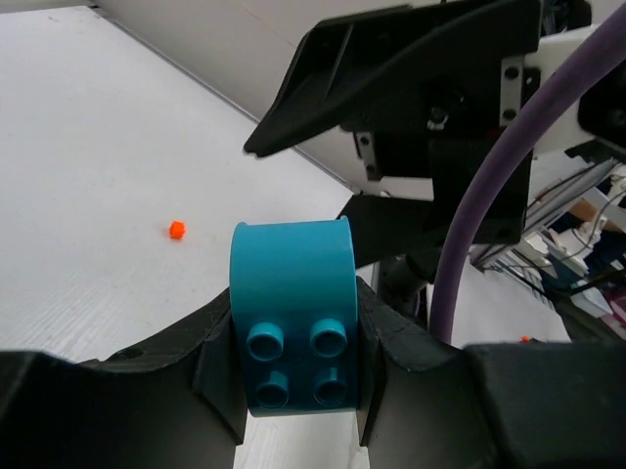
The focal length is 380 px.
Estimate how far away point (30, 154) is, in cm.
43.6
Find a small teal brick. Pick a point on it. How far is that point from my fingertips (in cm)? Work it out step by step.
Where the fingertips would meet: at (300, 281), depth ≈ 14.9 cm
Small teal brick: at (291, 269), depth ≈ 9.8 cm
Ahead = object depth - fingertip depth = 9.8 - 14.9 = -5.1 cm
Right of the fingertips ≈ 0.0 cm
Down from the fingertips ≈ -0.9 cm
Straight-line distance = sqrt(ahead^2 + right^2 + down^2) = sqrt((-5.1)^2 + 0.0^2 + (-0.9)^2) = 5.2 cm
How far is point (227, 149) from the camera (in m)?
0.67
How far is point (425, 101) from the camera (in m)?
0.20
